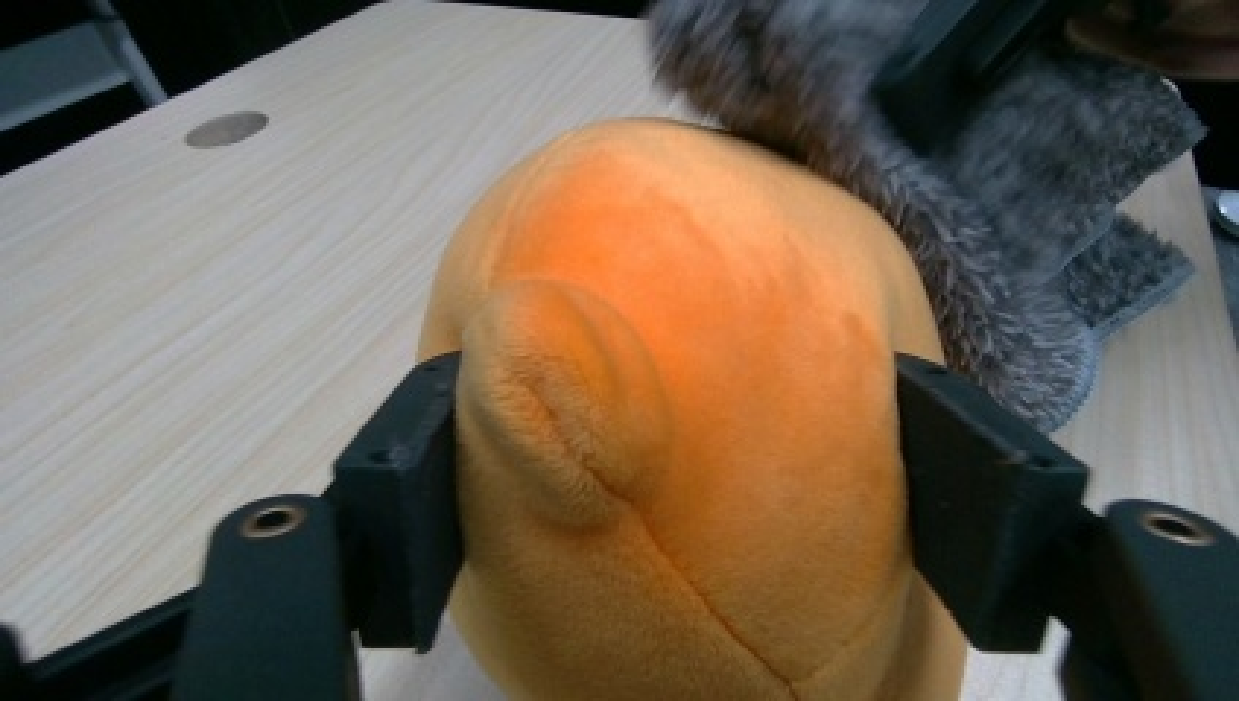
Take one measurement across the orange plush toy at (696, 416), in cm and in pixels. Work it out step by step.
Physical size ~ 5.6 cm
Edges: (460, 436), (892, 401)
Apparent size = sqrt((892 - 460)**2 + (436 - 401)**2) = 433 px
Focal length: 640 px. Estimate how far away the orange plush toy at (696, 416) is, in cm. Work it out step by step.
Distance = focal length * physical size / apparent size = 640 * 5.6 / 433 = 8.3 cm
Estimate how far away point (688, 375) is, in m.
0.075
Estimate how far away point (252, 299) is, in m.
0.272
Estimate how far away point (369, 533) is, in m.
0.070
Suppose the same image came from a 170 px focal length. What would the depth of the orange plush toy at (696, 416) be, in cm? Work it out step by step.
Distance = focal length * physical size / apparent size = 170 * 5.6 / 433 = 2.2 cm
